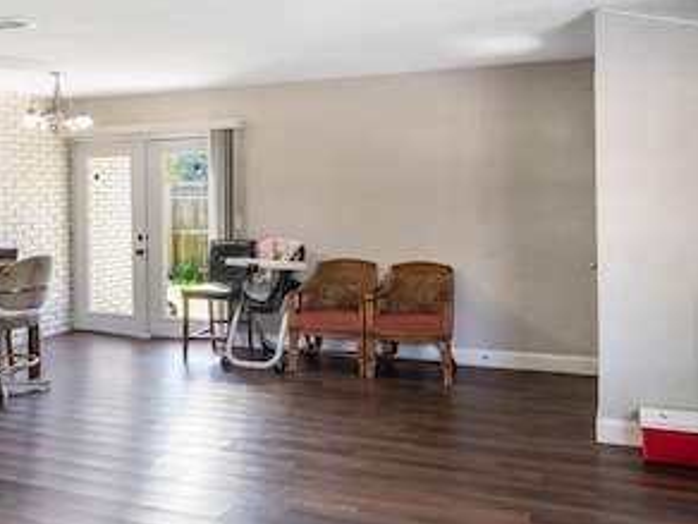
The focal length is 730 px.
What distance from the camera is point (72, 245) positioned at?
7.71 meters

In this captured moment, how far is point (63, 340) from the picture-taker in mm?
7255

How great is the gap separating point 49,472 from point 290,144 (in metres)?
3.86

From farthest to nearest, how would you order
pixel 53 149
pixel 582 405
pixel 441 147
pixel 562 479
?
pixel 53 149 → pixel 441 147 → pixel 582 405 → pixel 562 479

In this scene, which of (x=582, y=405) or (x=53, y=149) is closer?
(x=582, y=405)

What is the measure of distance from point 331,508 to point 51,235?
5.28 m

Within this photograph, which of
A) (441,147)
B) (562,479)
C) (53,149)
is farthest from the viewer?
(53,149)

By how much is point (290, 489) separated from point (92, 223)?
4932 millimetres

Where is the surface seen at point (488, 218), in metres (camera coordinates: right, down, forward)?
(1.15, -0.38, 6.26)

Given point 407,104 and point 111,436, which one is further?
point 407,104

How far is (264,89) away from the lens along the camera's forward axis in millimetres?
6833

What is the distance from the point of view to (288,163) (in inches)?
269

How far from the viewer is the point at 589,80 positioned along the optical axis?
5.91 m

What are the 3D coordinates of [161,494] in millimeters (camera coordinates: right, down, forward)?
(-910, 1099, 3538)

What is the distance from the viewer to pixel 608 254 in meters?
4.25

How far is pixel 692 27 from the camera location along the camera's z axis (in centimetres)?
401

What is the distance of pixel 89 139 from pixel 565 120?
478cm

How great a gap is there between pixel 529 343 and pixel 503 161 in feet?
4.97

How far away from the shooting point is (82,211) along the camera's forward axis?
7641 millimetres

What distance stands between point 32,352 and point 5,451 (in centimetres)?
165

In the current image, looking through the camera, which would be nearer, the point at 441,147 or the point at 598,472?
the point at 598,472

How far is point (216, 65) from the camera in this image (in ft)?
18.7

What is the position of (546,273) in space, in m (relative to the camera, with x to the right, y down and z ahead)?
(1.58, 0.07, 6.16)
